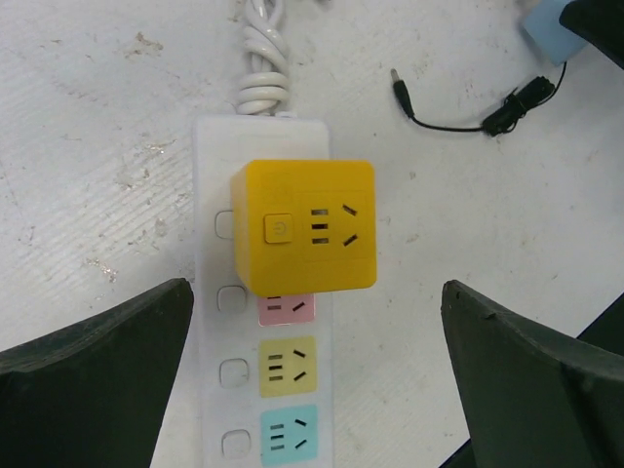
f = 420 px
tcp to the yellow cube adapter along the approach axis, how far
Use cm. A rough figure will do. Don't use digits.
five centimetres
Relative to my fingertips, how far to the side is the socket at [287, 355]? Use cm. A rough figure will do. Don't use digits.
two centimetres to the left
how far till the fingertips are even with the socket at [287, 355]
Use cm. A rough figure will do. Don't use digits.
two centimetres
